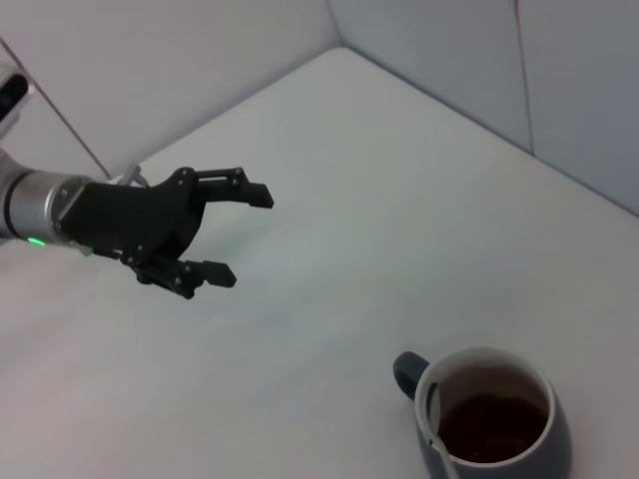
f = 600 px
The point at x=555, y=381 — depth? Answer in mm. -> ~438 mm
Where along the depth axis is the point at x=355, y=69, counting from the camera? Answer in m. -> ~0.813 m
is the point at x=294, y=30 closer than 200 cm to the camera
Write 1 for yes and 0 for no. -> 1
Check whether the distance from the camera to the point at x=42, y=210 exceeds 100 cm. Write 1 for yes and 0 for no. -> 0
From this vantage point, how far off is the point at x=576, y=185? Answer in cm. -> ~55.5 cm
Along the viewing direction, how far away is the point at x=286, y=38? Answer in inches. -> ~33.2 in
